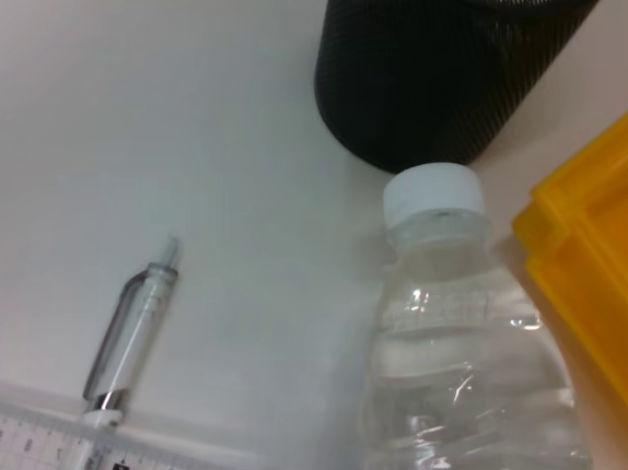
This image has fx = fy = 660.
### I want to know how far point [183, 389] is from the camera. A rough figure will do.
224 millimeters from the camera.

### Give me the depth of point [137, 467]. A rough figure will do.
Depth: 207 millimeters.

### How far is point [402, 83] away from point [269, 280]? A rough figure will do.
The distance is about 84 millimeters.

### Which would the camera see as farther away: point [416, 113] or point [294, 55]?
I'd go with point [294, 55].

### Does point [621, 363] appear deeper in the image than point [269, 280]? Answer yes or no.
No

